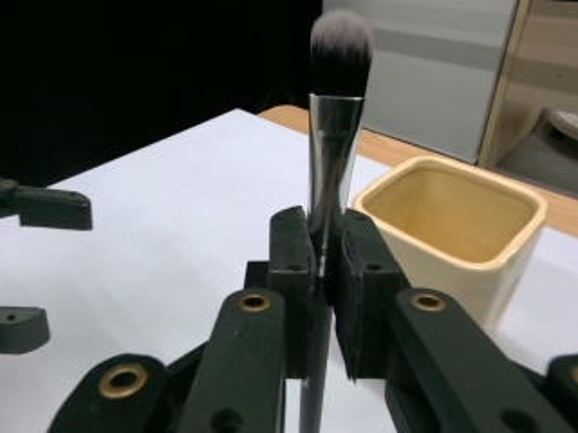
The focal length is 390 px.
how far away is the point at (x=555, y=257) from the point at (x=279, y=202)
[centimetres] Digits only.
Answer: 24.6
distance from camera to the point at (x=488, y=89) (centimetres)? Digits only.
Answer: 130.4
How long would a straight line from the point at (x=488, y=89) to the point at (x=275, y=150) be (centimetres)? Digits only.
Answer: 111.3
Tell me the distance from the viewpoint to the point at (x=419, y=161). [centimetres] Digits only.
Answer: 24.0
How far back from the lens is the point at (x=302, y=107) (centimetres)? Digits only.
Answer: 157.7
